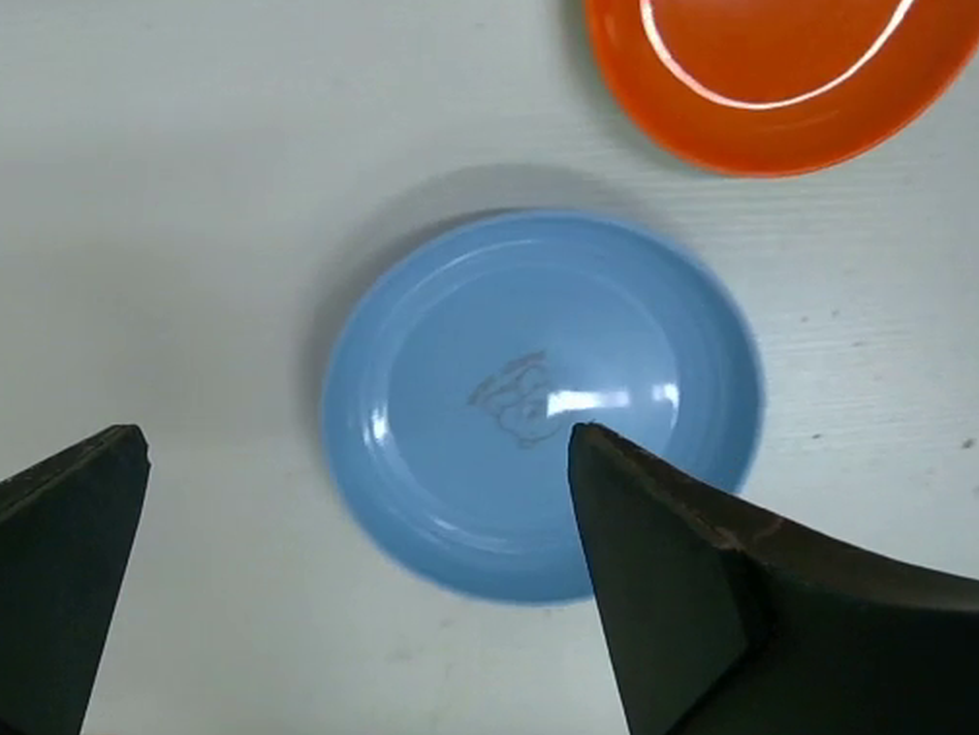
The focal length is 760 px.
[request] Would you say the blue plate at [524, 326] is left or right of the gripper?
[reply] right
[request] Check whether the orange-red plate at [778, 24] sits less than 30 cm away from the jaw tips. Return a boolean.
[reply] true
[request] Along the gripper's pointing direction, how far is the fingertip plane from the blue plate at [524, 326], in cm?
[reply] 14.7 cm
